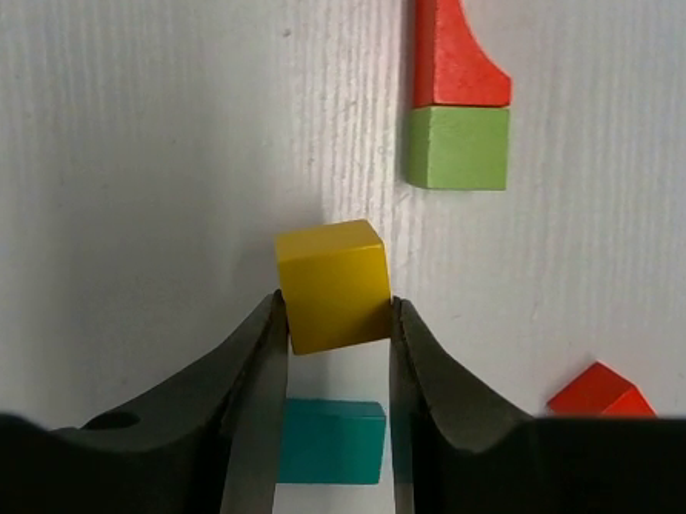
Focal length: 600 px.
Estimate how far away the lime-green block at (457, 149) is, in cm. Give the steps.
True size ~ 2.4 cm
Opposite edges: (456, 188), (459, 106)
Size in pixels = sqrt((459 - 456)**2 + (188 - 106)**2) = 82 px
Depth = focal length * true size / size in pixels = 600 * 2.4 / 82 = 17.6 cm
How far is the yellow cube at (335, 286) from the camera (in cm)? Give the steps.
True size ~ 3.1 cm
Opposite edges: (324, 225), (347, 345)
Size in pixels = sqrt((347 - 324)**2 + (345 - 225)**2) = 122 px
Depth = focal length * true size / size in pixels = 600 * 3.1 / 122 = 15.2 cm
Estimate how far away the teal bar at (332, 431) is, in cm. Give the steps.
True size ~ 2.7 cm
Opposite edges: (330, 484), (334, 401)
Size in pixels = sqrt((334 - 330)**2 + (484 - 401)**2) = 83 px
Depth = focal length * true size / size in pixels = 600 * 2.7 / 83 = 19.5 cm
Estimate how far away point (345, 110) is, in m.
0.197
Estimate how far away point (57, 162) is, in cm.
18.5
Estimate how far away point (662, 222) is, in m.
0.223
